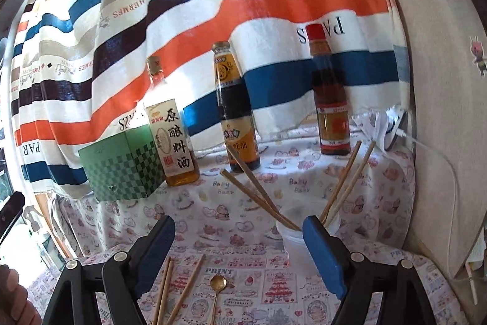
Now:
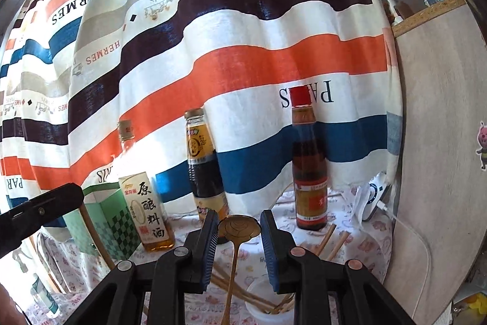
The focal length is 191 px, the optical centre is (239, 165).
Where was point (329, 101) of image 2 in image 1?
[341, 32]
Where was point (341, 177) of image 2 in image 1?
[360, 101]
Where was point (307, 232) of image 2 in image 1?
[333, 157]
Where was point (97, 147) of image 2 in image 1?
[121, 93]
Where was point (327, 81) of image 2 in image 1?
[337, 17]
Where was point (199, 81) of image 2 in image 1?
[226, 16]
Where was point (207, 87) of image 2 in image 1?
[234, 19]
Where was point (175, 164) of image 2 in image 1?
[202, 96]
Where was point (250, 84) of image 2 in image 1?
[272, 15]
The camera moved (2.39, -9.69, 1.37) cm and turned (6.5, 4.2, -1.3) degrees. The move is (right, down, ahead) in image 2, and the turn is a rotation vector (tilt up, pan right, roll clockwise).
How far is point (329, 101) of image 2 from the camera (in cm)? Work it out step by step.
Match in image 1: (341, 32)
Lens distortion: too large to triangulate
Estimated depth: about 25.7 cm
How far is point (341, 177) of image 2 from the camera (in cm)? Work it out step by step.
Match in image 1: (360, 101)
Lens distortion: too large to triangulate
Estimated depth: about 29.0 cm
